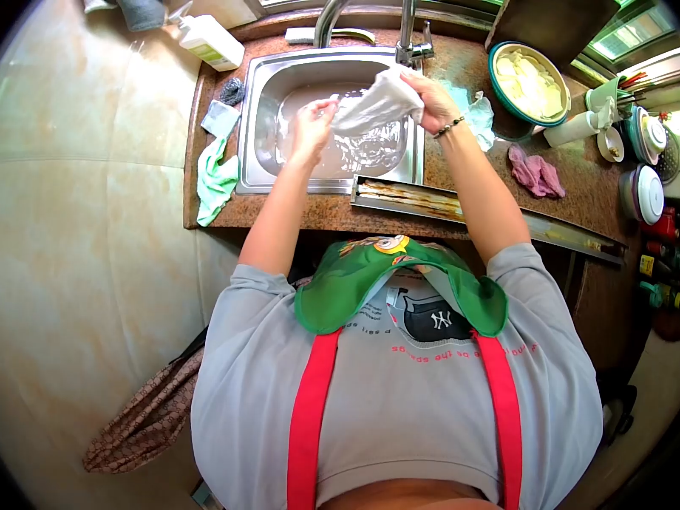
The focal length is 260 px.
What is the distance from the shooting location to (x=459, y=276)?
279 millimetres

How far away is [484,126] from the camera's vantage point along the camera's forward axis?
1.546ft

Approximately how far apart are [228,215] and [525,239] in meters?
0.636

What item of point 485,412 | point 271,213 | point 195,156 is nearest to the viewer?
point 485,412

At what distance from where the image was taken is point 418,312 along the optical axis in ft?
0.872

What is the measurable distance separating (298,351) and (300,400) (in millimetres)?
59

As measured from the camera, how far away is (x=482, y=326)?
0.207 meters

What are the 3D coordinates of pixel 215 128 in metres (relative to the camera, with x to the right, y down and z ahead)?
(-0.330, -0.333, 0.571)

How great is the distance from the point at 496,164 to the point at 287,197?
1.555 feet

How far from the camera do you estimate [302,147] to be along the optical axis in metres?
0.374

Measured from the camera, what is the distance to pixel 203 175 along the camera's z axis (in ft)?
1.905

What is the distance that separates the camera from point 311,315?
263 millimetres

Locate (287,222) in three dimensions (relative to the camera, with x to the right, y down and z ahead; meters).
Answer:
(-0.079, -0.048, 0.381)

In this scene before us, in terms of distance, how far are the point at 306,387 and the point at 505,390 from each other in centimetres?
15.3

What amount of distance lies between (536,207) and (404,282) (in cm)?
45.5

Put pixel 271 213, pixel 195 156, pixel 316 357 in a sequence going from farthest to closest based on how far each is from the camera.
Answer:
pixel 195 156 > pixel 271 213 > pixel 316 357

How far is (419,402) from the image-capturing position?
150 mm

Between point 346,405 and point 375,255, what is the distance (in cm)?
29.6

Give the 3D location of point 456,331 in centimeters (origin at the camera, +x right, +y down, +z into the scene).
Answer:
(10.6, 7.0, 21.4)

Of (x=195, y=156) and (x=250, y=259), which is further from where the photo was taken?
(x=195, y=156)

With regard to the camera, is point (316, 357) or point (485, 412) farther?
point (316, 357)

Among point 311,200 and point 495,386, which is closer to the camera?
point 495,386

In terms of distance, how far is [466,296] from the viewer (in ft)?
0.829
